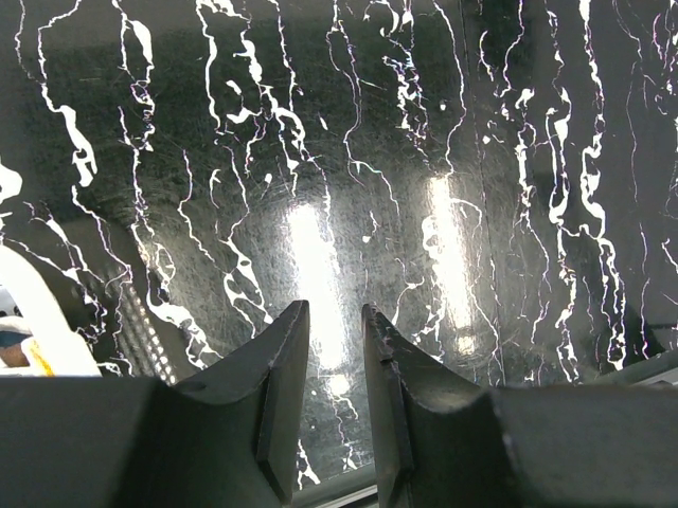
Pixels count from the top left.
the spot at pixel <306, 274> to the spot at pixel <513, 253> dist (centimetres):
19.1
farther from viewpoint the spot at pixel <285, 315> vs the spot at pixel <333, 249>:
spot at pixel <333, 249>
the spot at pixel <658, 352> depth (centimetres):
44.2
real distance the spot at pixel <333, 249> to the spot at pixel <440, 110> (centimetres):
14.5
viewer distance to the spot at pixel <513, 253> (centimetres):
37.5
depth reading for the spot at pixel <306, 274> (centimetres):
32.5
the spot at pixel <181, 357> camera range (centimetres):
30.7
